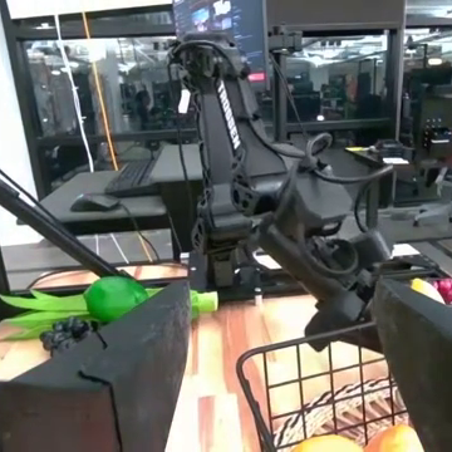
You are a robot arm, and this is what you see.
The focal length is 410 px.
up or down in the picture so the gripper points at the basket at (358,407)
down
How far forward until the jaws are level with the basket at (358,407)? Answer in inches.
9.4
Give the lateral move that would center the gripper on the basket at (358,407). Answer in inches. Positive means right.
+4.1
